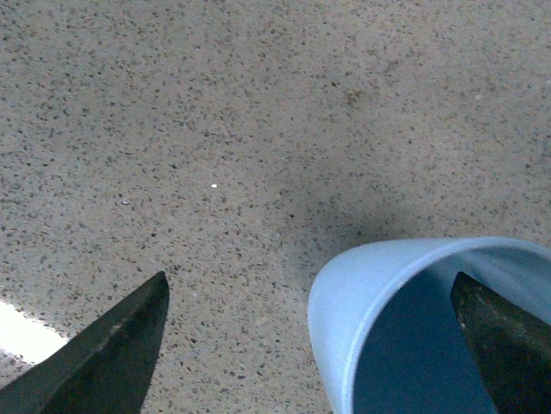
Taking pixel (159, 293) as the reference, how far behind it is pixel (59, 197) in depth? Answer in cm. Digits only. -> 8.4
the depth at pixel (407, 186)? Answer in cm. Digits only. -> 19.4
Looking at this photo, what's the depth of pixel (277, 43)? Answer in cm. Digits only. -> 19.5
